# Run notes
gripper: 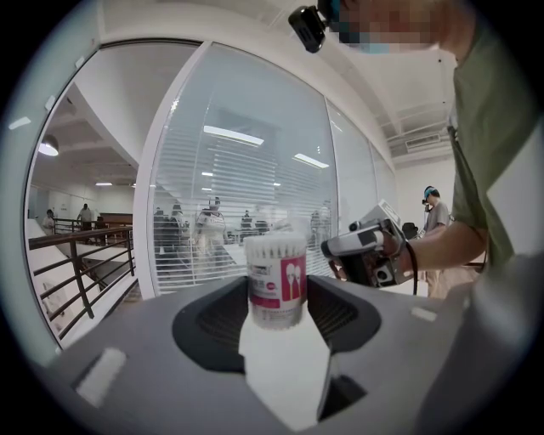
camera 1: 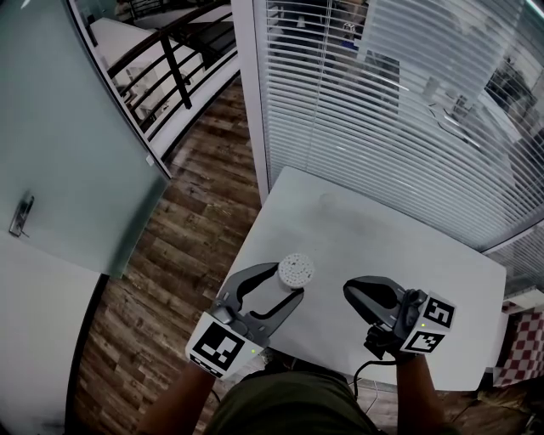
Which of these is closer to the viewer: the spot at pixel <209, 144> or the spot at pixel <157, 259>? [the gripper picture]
the spot at pixel <157, 259>
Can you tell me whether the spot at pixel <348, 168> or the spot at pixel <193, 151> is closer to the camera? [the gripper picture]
the spot at pixel <193, 151>
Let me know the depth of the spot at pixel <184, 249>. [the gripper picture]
about 427 mm
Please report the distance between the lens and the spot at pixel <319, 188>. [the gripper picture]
about 785 mm
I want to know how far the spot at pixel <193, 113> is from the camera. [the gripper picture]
about 422 mm
